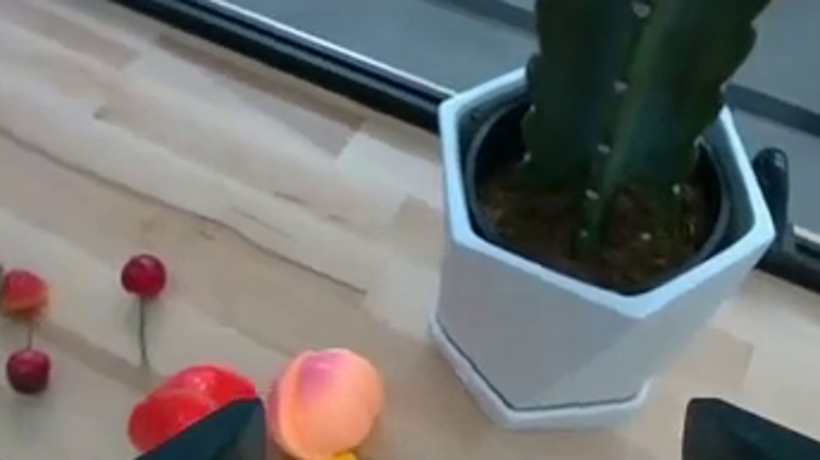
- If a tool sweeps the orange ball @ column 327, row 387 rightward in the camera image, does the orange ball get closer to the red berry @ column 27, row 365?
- no
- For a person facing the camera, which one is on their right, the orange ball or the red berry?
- the red berry
